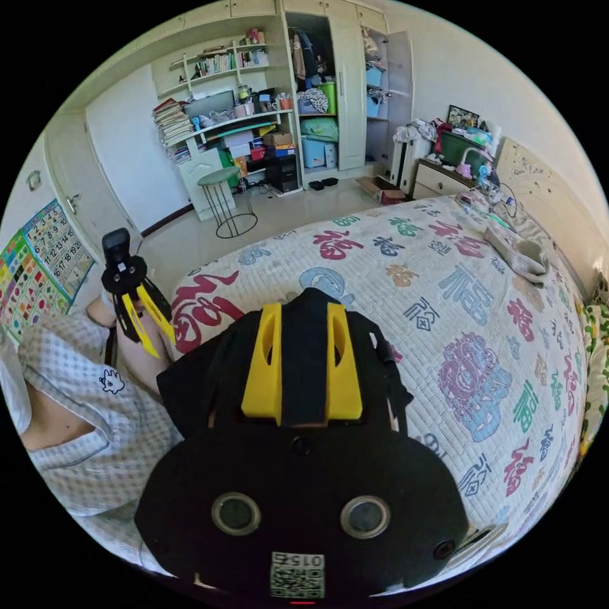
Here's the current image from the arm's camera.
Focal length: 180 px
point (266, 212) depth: 1.55 m
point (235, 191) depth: 1.85 m
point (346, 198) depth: 1.61 m
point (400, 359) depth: 0.26 m
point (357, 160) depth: 1.69 m
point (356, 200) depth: 1.57 m
